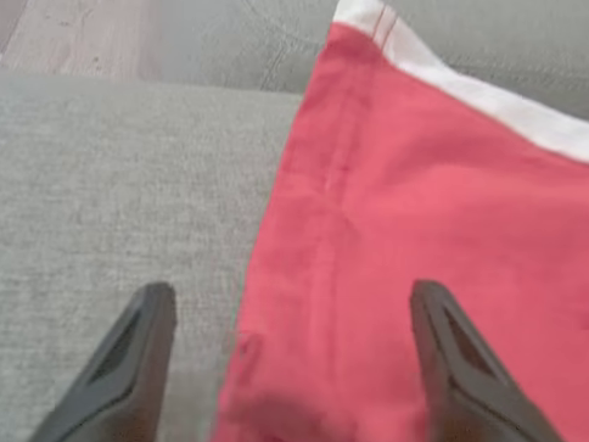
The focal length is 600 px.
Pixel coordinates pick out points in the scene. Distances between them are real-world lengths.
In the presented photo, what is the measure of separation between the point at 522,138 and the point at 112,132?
0.120 m

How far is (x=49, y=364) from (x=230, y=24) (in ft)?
1.156

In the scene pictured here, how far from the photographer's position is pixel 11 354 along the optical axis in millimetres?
105

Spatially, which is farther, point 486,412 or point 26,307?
point 26,307

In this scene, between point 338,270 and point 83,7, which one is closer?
point 338,270

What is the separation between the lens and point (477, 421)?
77 millimetres

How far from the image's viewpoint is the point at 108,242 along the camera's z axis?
0.134 metres

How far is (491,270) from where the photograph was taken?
131mm

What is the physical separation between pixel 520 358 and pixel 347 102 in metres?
0.081

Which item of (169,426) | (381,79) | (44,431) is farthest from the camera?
(381,79)

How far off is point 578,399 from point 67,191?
0.401 feet

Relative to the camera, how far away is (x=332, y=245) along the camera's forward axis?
129 millimetres

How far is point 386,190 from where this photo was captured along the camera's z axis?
15.0cm

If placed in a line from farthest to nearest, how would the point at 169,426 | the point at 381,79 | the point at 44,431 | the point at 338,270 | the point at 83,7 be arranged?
1. the point at 83,7
2. the point at 381,79
3. the point at 338,270
4. the point at 169,426
5. the point at 44,431

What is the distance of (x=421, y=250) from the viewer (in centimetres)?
13.4

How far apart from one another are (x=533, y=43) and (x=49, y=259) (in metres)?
0.388

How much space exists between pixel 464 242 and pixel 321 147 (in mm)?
42

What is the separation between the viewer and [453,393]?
8.1 cm

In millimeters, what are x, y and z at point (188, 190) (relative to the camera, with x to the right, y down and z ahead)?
(-28, -8, 156)

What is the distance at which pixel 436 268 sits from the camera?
5.13 inches

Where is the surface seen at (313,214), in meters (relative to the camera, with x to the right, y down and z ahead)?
(0.004, -0.001, 0.133)

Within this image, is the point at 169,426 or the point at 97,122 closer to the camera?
the point at 169,426

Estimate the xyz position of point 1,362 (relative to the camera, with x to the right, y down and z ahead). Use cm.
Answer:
(-5.2, 2.5, 10.3)
